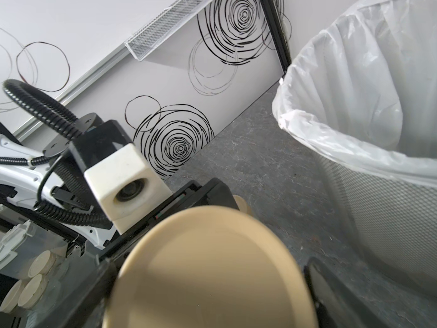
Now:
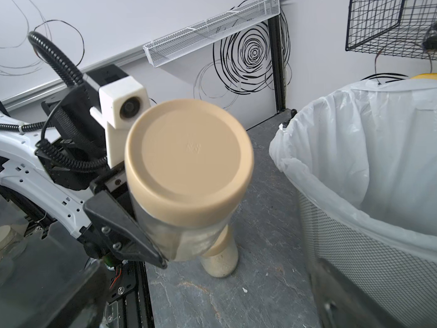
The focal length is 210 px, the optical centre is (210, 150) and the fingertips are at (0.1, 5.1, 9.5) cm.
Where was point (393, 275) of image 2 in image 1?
out of view
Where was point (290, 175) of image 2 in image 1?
[293, 131]
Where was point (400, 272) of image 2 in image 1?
out of view
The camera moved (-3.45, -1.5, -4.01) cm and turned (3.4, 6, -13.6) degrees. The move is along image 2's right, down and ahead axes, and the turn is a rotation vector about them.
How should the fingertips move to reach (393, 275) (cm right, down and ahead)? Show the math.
Match in image 1: out of view, so can't triangulate
Estimated depth ≈ 20.7 cm
Right of the camera ≈ 18.1 cm
Down from the camera ≈ 11.6 cm
From the fingertips = (right, down, depth) - fingertips = (18.1, 11.6, 20.7) - (0.1, 5.1, 9.5) = (18.0, 6.5, 11.2) cm
Between the fingers? no
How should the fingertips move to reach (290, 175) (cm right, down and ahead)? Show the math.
Match in image 1: (293, 131)
Lens distortion: small
Without the rotation = (293, 131) rotated by (-3.4, -6, 13.6) degrees = (269, 161)
Shift in x = 269 - 290 = -21 px
Pixels from centre = 269 - 210 = 59 px
Depth = (focal length · move right - pixels from centre · move ahead) / shift = (210 · (-3.45) - 59 · (-4.01)) / (-21) = (-724.5 - (-236.59)) / (-21) = -487.91 / (-21) = 23.2 cm
Right of the camera ≈ 8.8 cm
Down from the camera ≈ 2.6 cm
From the fingertips = (right, down, depth) - fingertips = (8.8, 2.6, 23.2) - (0.1, 5.1, 9.5) = (8.7, -2.5, 13.7) cm
Between the fingers? no
